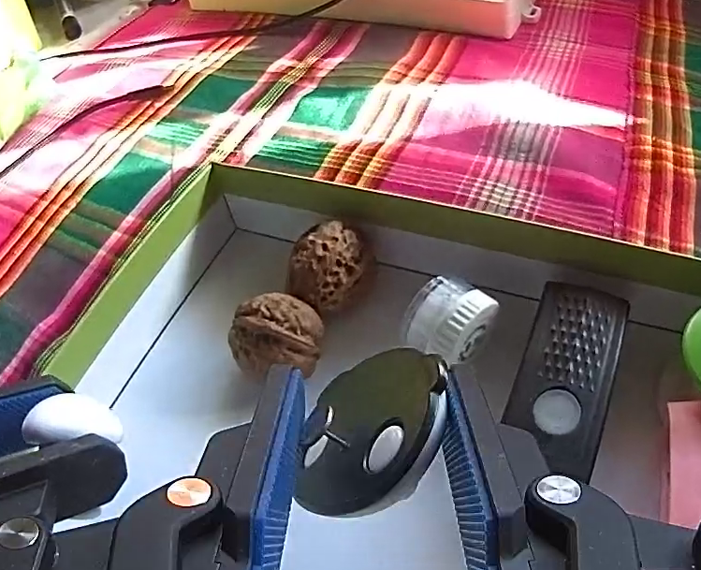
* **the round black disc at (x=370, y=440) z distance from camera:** 110 mm.
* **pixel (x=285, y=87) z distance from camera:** 296 mm.
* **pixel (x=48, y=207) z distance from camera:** 264 mm.
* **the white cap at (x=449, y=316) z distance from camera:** 156 mm.
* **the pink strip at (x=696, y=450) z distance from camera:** 123 mm.
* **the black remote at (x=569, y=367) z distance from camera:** 144 mm.
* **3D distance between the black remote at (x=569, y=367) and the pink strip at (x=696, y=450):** 42 mm.
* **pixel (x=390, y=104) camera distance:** 267 mm.
